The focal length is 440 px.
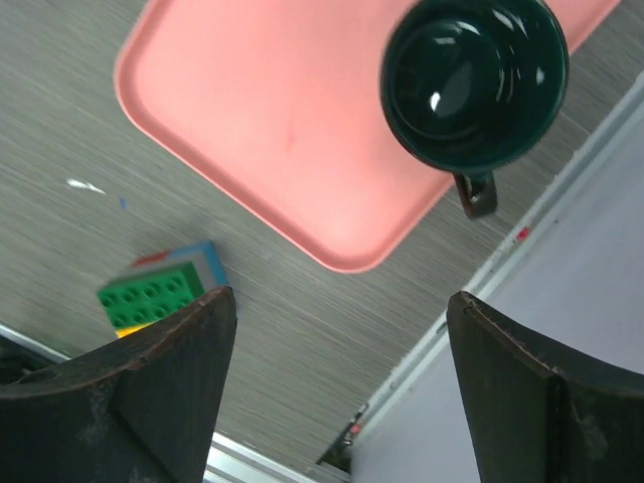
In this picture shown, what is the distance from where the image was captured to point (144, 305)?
0.972ft

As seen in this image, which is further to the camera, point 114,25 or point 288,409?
point 288,409

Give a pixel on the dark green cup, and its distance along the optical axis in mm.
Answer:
(473, 81), 252 mm

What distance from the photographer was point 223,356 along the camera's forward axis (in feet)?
0.45

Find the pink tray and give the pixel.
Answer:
(280, 121)

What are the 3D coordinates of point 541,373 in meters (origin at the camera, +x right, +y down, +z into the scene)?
(0.040, 0.024, 0.076)

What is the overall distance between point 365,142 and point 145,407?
24.7 centimetres

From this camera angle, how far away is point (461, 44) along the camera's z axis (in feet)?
0.81

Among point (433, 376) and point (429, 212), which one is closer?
point (429, 212)

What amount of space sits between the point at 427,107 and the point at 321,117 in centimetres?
7.3

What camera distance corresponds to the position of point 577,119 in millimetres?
283

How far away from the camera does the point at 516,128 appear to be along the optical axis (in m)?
0.22

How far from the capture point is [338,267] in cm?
33.3

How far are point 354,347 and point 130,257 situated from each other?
0.636 ft

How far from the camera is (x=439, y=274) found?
1.092ft

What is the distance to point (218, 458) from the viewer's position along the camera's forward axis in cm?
41.6

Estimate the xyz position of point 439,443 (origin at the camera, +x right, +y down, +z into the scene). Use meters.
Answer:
(0.093, 0.159, 0.333)

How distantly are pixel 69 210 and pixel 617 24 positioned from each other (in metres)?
0.40

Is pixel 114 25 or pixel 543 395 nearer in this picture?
pixel 543 395
